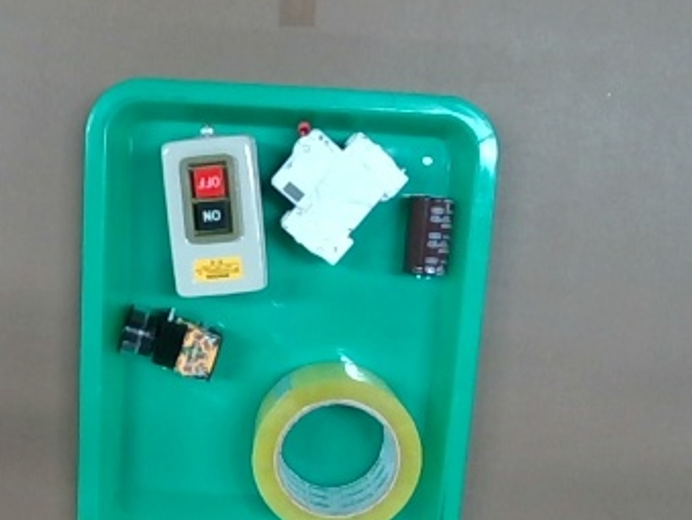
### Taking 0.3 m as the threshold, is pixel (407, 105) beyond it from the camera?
Yes

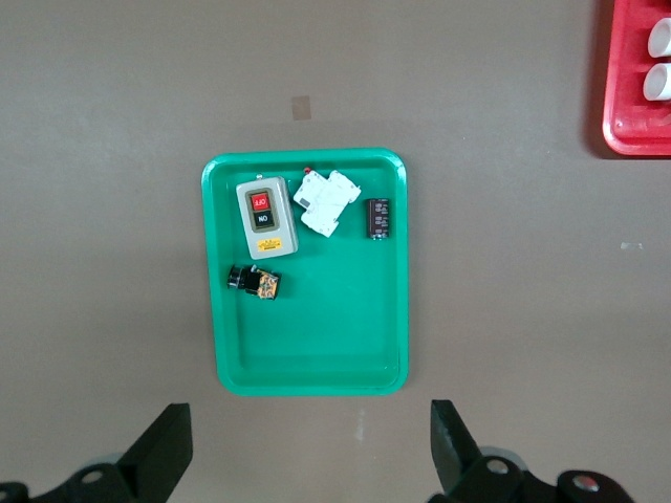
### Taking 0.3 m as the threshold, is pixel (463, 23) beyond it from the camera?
Yes

